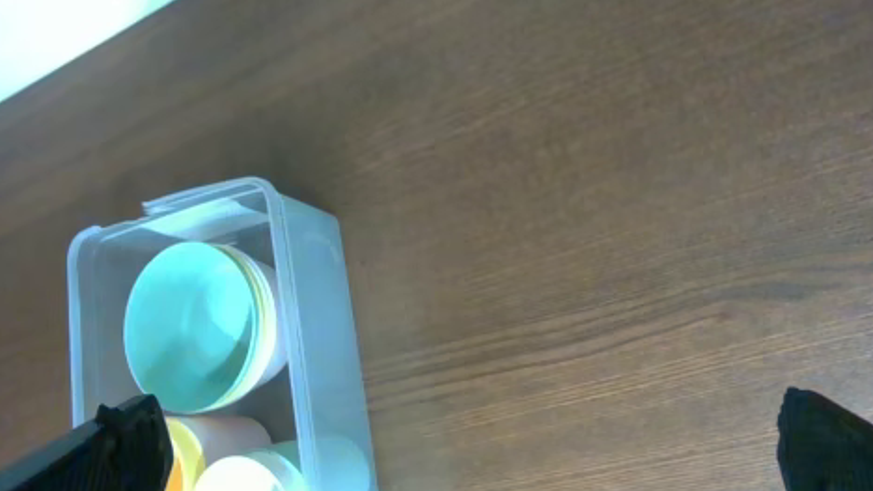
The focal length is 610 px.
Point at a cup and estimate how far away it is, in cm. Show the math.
Location: (206, 351)
Edges: (192, 244), (211, 409)
Apparent size = sqrt((211 - 192)^2 + (409 - 244)^2) = 166 px
True size ≈ 11.7 cm
Distance from the camera = focal length * true size / apparent size = 610 * 11.7 / 166 = 43.0 cm
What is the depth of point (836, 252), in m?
0.35
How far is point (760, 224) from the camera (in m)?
0.37
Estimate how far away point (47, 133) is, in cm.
62.3
